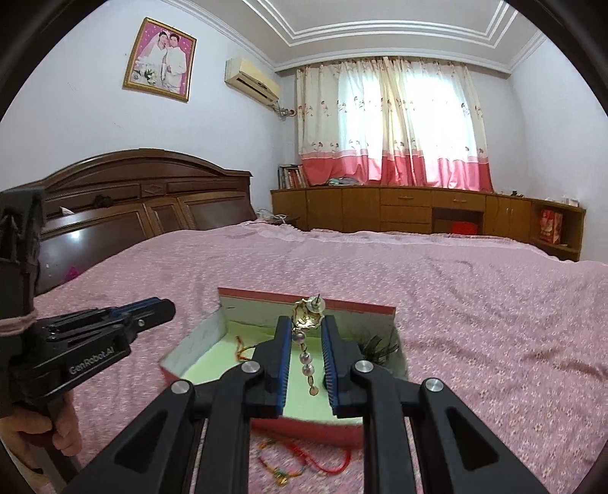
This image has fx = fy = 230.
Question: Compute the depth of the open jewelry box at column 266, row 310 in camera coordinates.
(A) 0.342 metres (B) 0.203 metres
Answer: A

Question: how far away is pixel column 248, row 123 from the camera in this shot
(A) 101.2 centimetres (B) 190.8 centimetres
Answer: B

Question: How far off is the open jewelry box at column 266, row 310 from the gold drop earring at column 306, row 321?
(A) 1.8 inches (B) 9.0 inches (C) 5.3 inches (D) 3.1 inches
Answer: B

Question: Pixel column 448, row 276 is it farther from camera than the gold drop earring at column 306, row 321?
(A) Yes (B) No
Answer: A

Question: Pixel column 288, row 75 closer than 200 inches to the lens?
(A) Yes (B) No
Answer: A

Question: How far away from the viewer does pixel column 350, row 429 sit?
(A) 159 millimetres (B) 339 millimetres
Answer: A

